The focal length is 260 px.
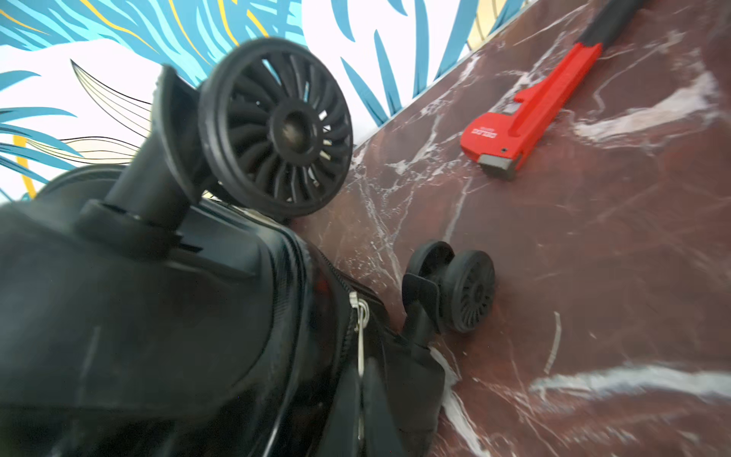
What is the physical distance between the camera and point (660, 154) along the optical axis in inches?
6.18

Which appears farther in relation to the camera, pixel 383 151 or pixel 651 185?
pixel 383 151

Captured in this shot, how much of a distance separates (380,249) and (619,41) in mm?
255

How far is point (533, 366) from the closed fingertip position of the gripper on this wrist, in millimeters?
124

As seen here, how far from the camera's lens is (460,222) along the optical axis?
9.05 inches

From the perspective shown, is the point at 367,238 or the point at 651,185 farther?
the point at 367,238

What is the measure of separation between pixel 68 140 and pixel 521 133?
670mm

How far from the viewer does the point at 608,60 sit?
201 mm

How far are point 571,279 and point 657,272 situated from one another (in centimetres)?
3.7

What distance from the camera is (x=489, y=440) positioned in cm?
15.5

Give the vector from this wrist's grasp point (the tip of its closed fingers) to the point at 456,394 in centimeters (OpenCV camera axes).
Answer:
(6.6, 5.8, 8.1)

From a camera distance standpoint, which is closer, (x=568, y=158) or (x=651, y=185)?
(x=651, y=185)

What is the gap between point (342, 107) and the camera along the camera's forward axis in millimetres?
88

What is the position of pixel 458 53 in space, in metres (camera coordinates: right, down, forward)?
(0.136, -0.222, 0.353)

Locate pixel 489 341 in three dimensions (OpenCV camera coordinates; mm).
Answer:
(89, 74, 176)

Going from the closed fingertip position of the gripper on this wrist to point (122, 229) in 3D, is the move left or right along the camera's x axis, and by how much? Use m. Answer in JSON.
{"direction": "left", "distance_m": 0.066}

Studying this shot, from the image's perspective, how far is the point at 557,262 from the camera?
0.169m

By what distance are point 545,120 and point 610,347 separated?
155 mm

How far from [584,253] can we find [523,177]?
7.2 centimetres

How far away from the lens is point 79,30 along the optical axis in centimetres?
32.5

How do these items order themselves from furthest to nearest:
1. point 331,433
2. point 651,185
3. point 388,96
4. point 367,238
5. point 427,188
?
point 388,96
point 367,238
point 427,188
point 651,185
point 331,433

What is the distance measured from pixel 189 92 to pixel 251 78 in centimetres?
1.8

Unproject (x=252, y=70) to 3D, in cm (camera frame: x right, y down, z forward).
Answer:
(-3.0, -4.1, 7.3)

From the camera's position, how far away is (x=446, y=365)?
18.9 centimetres

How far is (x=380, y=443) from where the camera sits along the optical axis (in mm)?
60

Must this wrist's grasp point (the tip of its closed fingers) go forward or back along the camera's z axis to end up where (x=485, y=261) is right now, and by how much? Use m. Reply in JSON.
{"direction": "forward", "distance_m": 0.067}

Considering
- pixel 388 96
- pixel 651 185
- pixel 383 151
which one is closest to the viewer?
pixel 651 185
